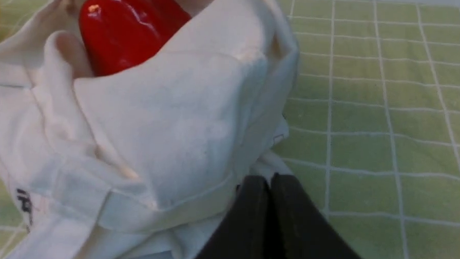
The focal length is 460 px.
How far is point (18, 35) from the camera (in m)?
0.305
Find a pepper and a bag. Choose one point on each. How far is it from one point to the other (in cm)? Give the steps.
Pepper: pixel (132, 17), depth: about 31.3 cm
Bag: pixel (130, 146), depth: about 20.6 cm
Offset across the image: about 7.9 cm
Depth offset = 31.3 - 20.6 = 10.7 cm
Straight-line distance = sqrt(offset across the image^2 + depth offset^2) = sqrt(7.9^2 + 10.7^2) = 13.3 cm
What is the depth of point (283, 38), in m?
0.262
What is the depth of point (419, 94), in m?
0.418
